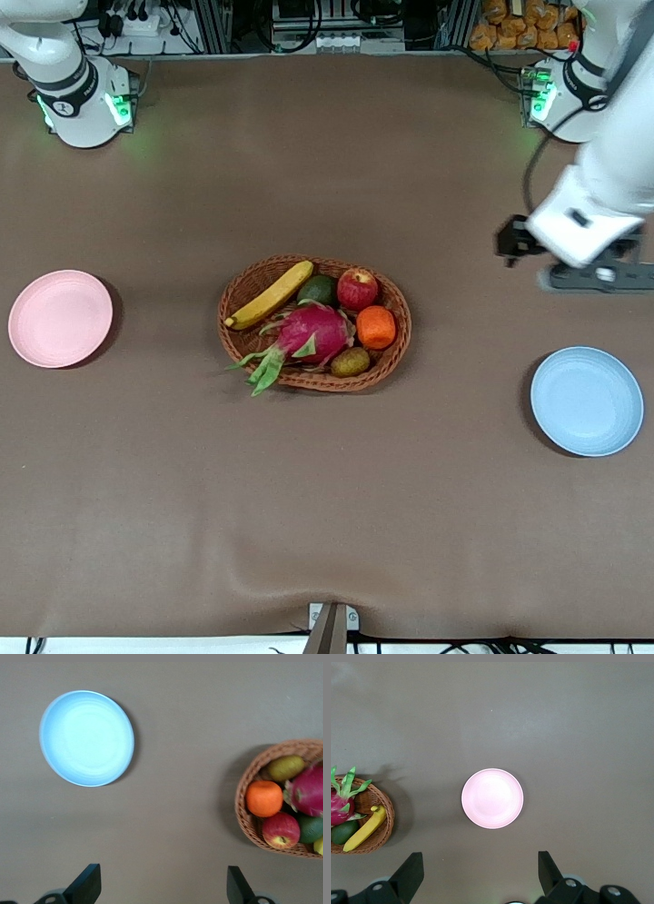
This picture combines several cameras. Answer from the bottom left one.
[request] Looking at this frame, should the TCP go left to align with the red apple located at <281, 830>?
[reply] No.
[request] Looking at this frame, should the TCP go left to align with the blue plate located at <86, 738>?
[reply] Yes.
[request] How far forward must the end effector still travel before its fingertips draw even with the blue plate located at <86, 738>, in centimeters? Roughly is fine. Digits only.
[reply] 32
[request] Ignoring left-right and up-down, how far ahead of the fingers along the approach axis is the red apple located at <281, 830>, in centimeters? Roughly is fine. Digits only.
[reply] 25
